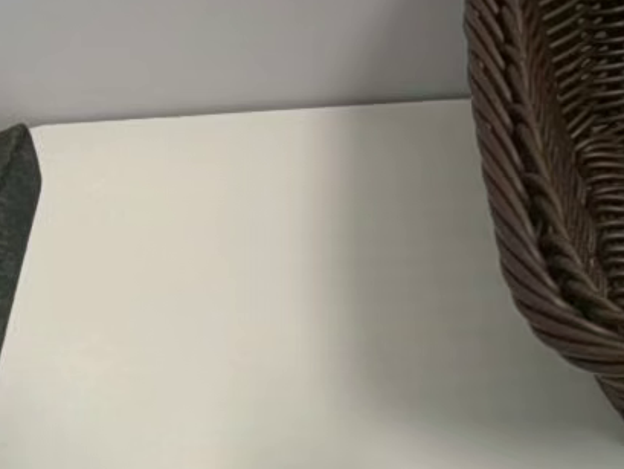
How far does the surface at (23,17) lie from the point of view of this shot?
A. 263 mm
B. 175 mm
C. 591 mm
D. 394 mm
D.

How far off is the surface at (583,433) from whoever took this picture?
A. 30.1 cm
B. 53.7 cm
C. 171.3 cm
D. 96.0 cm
A.

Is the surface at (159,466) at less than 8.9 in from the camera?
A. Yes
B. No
B.

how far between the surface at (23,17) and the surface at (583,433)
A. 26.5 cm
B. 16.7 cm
A.

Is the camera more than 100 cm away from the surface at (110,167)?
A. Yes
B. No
B.

